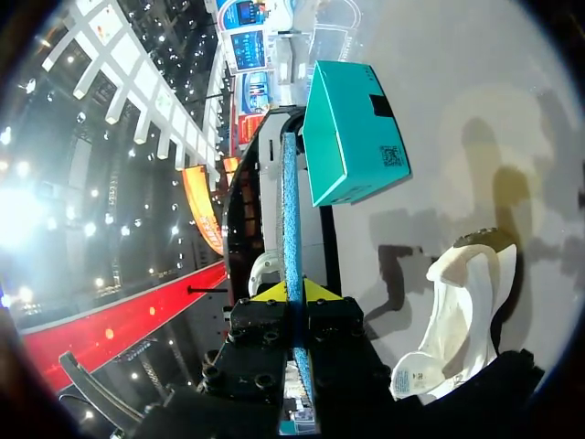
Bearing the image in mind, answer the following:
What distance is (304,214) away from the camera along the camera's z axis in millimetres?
2648

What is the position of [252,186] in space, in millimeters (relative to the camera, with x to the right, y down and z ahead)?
(-617, -341, 2655)

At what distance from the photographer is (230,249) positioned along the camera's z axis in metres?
2.54

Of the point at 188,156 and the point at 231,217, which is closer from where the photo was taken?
the point at 231,217

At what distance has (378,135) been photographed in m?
0.33

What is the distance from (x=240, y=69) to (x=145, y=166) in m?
4.81

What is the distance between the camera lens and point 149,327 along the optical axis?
11.278 feet

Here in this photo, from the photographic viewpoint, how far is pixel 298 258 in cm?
10.0

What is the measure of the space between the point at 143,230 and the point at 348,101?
20.892ft

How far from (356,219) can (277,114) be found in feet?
8.83

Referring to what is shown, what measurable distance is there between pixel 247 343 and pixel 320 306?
0.125ft

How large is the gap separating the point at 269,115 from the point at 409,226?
295.3 centimetres

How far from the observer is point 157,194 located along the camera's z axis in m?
5.12

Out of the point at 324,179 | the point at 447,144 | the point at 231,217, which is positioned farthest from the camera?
the point at 231,217

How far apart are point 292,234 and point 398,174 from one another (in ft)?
1.01

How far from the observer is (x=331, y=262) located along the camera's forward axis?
103.01 inches

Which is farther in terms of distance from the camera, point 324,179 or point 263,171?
point 263,171

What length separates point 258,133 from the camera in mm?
2710

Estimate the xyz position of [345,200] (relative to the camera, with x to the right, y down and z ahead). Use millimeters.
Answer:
(154, -31, 599)

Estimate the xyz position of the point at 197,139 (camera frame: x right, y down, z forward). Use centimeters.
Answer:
(-385.1, -276.0, 650.2)

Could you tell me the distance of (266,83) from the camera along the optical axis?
590.3cm

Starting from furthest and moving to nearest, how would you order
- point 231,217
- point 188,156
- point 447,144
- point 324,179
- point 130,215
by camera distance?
point 188,156
point 130,215
point 231,217
point 324,179
point 447,144

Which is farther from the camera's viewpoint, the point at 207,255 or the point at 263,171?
the point at 207,255
